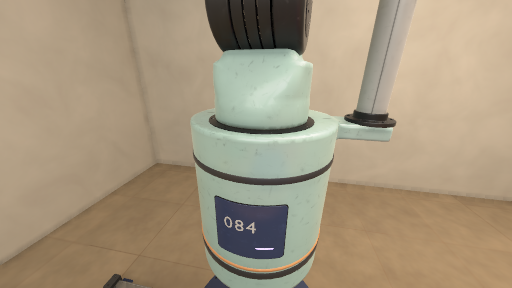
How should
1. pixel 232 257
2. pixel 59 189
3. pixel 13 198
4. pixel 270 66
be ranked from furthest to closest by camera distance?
pixel 59 189 → pixel 13 198 → pixel 232 257 → pixel 270 66

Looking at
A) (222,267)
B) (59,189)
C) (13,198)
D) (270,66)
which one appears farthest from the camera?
(59,189)

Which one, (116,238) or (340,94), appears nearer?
(116,238)

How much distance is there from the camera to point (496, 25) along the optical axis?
1.311 meters

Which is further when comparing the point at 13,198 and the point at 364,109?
the point at 13,198

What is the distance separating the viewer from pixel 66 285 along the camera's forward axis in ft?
3.229

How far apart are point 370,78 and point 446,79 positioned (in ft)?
5.953

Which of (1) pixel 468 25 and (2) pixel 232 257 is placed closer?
(2) pixel 232 257

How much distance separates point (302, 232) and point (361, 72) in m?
1.679

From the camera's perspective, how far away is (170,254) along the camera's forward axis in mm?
1161

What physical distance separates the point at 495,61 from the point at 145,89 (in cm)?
309.6

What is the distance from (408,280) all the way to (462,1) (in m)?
1.915

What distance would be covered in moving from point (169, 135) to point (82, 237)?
1.174 meters

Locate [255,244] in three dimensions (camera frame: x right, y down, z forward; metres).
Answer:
(-0.001, 0.172, 0.312)

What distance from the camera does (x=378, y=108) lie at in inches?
13.01

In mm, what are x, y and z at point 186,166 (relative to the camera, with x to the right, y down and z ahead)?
(-861, 279, 2251)

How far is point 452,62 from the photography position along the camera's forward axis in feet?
4.692

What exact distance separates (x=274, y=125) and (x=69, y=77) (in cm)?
182.5

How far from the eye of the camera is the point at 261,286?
353 millimetres

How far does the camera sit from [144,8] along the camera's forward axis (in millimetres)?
1704

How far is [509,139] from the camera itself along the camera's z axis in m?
1.542

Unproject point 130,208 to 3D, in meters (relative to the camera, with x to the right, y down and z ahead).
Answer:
(-1.067, 0.548, 1.545)

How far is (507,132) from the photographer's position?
5.009 ft
